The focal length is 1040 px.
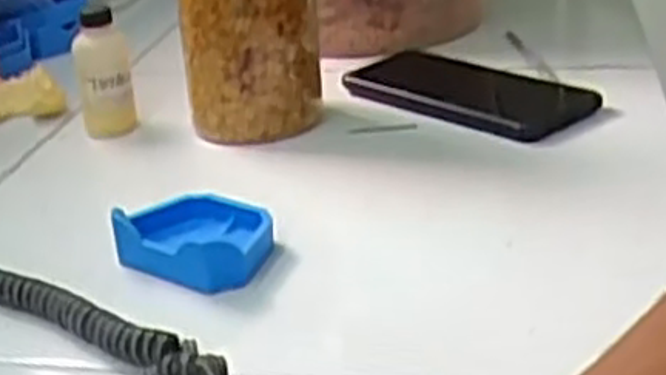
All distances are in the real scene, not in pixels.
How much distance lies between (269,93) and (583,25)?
470 millimetres

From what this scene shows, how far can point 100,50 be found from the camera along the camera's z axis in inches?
26.21

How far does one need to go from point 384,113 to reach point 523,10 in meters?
0.35

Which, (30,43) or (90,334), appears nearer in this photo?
(90,334)

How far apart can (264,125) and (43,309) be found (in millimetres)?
224

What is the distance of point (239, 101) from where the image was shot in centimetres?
64.6

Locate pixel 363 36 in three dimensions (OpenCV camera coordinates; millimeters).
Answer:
(23, -119, 816)

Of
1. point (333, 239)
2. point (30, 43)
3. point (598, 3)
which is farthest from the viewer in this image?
point (598, 3)

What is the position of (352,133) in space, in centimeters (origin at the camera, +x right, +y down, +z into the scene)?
(1.2, -3.4, 66.3)

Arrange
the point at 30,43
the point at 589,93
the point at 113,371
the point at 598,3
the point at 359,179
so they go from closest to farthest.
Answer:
the point at 113,371, the point at 359,179, the point at 589,93, the point at 30,43, the point at 598,3

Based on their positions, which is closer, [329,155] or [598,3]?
[329,155]

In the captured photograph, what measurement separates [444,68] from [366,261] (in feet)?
0.87

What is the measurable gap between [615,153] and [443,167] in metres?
0.10

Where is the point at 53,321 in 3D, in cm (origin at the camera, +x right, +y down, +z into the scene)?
(-12.8, 6.2, 46.8)

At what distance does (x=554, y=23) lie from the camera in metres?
1.00

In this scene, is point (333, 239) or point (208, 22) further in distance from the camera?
point (208, 22)

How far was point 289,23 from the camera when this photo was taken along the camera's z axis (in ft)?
2.10

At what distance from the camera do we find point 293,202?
55.9 centimetres

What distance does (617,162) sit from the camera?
613 millimetres

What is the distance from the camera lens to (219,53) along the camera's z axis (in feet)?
2.08

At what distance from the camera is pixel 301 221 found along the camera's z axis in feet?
1.78

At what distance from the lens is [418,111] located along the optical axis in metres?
0.68

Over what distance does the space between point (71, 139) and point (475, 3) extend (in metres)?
0.35
